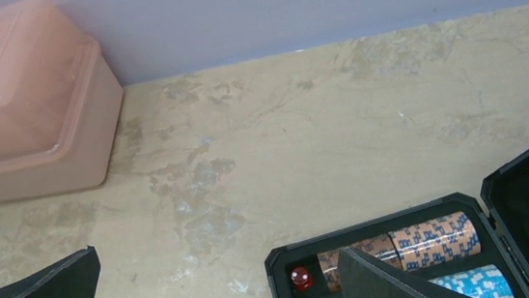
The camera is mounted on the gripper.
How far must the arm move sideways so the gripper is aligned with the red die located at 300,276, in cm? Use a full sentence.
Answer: The left-right offset of the red die located at 300,276 with respect to the end effector is 7.9 cm right.
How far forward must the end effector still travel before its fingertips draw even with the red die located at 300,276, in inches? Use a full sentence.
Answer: The axial distance from the jaws to the red die located at 300,276 is 5.4 in.
